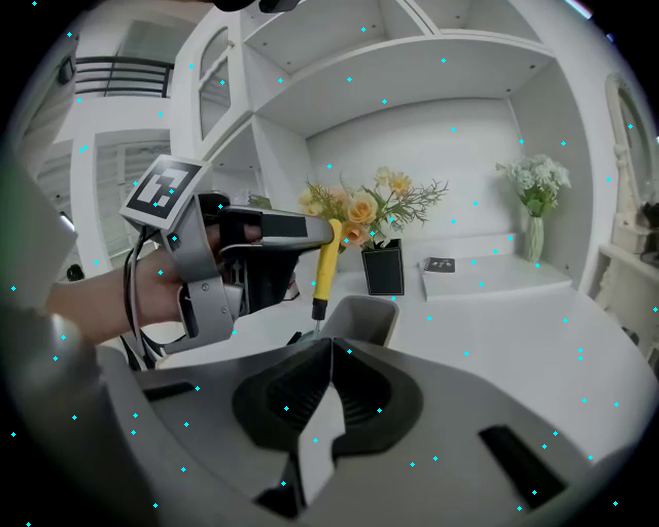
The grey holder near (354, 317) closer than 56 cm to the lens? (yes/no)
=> Yes
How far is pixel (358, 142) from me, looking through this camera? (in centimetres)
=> Around 41.4 cm
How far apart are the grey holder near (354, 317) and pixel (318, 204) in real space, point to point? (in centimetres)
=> Around 18.6 cm
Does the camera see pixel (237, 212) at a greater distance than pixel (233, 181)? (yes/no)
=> No
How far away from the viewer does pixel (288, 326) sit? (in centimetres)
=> Around 34.6 cm
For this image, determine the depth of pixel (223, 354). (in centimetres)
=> Around 28.9 cm
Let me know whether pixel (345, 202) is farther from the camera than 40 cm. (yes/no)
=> No
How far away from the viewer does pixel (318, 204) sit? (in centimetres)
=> Around 22.4 cm
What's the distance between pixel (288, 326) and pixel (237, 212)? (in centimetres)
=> Around 30.4 cm
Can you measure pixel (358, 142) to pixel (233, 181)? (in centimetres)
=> Around 46.0 cm
